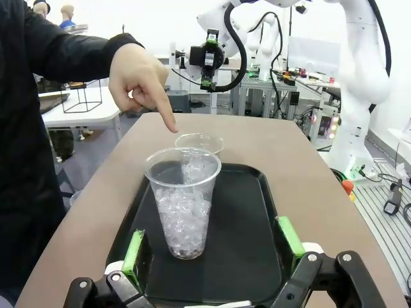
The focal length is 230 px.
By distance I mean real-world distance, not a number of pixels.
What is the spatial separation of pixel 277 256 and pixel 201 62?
493mm

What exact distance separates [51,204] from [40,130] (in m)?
0.169

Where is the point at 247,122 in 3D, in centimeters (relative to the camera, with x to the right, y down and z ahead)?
(14.9, -12.8, 82.1)

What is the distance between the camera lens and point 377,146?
2.595 meters

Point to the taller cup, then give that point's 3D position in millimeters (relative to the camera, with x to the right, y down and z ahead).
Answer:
[183,202], at (-25, 50, 255)

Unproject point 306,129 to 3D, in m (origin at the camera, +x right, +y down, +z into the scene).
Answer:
(1.214, -0.348, 2.639)

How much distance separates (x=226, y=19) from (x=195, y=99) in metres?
3.101

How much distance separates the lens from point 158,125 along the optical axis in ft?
2.530

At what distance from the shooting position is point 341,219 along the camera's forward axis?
398 mm

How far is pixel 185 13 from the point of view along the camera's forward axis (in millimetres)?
3301

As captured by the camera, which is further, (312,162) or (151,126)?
(151,126)

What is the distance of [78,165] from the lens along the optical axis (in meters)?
2.213

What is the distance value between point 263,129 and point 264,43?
1.744 meters

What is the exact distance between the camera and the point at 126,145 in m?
0.643

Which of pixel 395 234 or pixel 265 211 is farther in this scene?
pixel 395 234

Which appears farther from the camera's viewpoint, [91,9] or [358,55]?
[91,9]

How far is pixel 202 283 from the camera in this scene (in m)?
0.290

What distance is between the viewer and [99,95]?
1100mm
